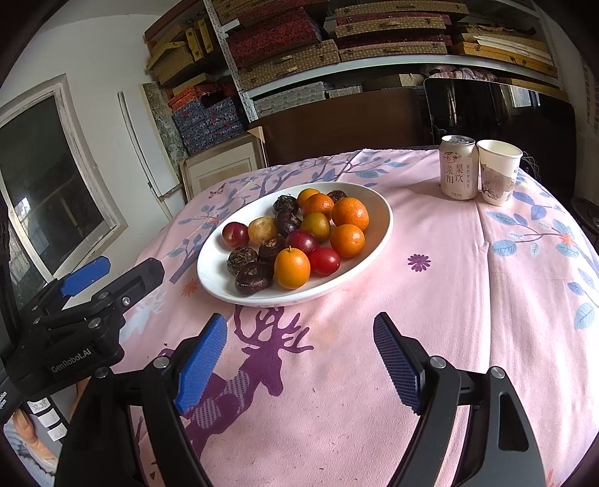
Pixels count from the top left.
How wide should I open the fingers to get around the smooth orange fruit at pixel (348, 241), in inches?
1.4in
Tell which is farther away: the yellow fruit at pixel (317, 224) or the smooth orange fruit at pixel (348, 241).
the yellow fruit
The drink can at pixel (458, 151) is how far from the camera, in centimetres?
23.8cm
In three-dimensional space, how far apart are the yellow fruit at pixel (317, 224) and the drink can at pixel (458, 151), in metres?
0.226m
